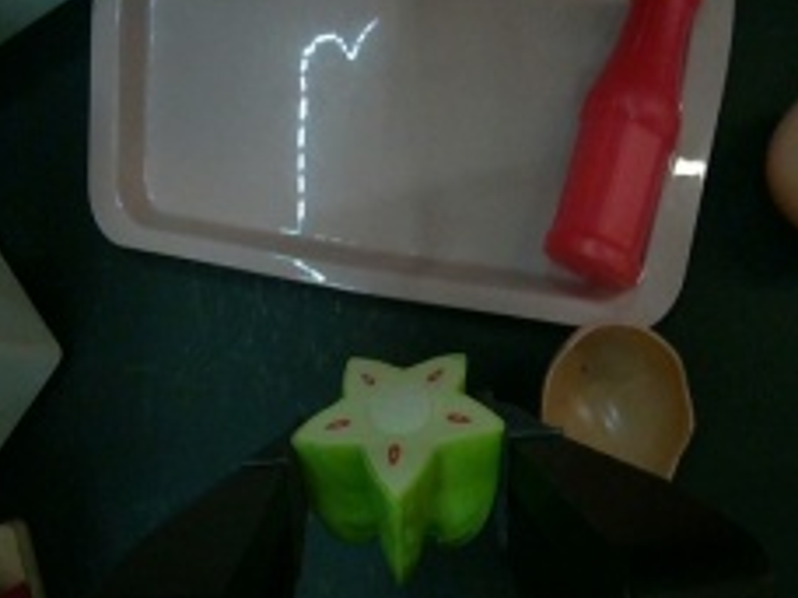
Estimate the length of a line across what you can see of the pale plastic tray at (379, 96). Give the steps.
Actual span ≈ 21.6 cm
Edges: (92, 110), (715, 110)
Span in the image = 715 - 92 = 623 px
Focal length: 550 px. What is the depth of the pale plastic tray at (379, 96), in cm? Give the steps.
Depth = focal length · actual span / span in the image = 550 · 21.6 / 623 = 19.1 cm
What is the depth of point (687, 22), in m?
0.166
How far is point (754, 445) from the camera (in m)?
0.178
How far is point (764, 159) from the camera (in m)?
0.176
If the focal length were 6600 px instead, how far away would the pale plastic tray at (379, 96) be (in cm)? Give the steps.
Depth = focal length · actual span / span in the image = 6600 · 21.6 / 623 = 228.8 cm
